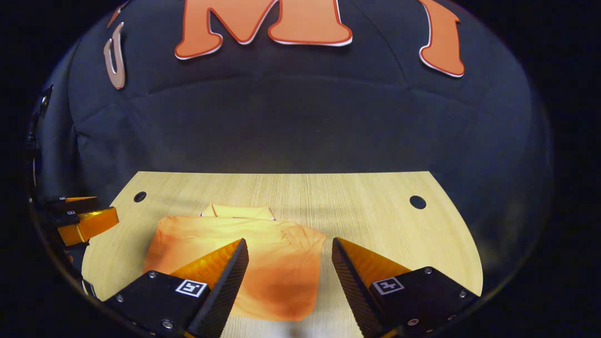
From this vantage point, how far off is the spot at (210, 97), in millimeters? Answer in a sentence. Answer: Relative to the camera, the spot at (210, 97) sits at a depth of 321 mm.
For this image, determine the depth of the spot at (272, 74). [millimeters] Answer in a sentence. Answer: Seen from the camera, the spot at (272, 74) lies at a depth of 294 mm.
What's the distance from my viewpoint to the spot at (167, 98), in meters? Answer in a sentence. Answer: The spot at (167, 98) has a depth from the camera of 0.306 m.
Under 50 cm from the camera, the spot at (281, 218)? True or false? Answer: True
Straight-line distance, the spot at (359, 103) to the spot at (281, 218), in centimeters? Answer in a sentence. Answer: The distance of the spot at (359, 103) from the spot at (281, 218) is about 32.7 cm.
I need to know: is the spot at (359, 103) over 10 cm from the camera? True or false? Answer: True
